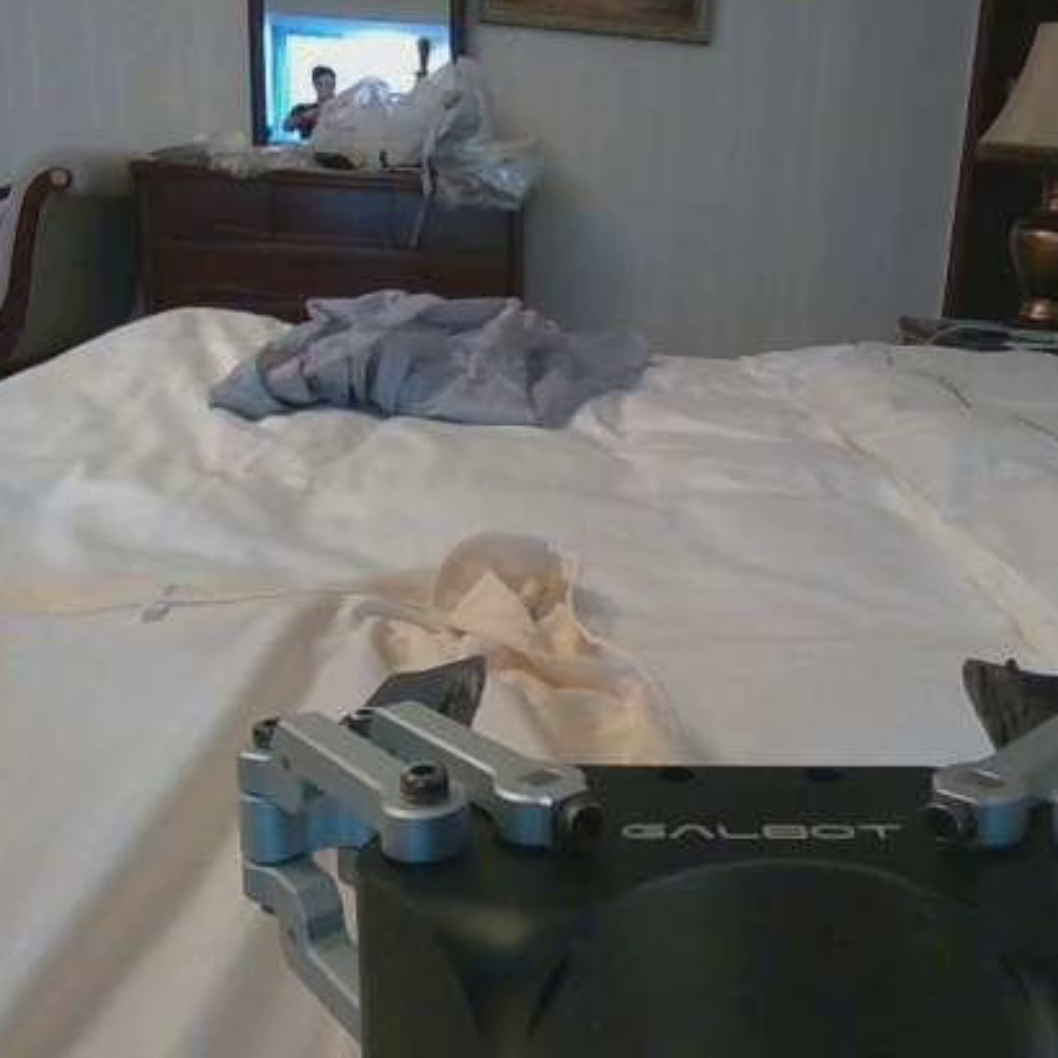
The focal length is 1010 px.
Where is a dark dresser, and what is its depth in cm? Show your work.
Pixel: (267, 243)
Edges: (142, 235), (521, 255)
Size in the image = sqrt((521 - 142)^2 + (255 - 235)^2) = 380 px
True size: about 114.3 cm
Depth = focal length * true size / size in the image = 1010 * 114.3 / 380 = 303.8 cm
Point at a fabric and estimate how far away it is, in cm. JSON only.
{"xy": [486, 362], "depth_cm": 126.7}
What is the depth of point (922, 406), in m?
1.191
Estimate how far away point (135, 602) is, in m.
0.593
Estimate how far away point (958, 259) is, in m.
3.714
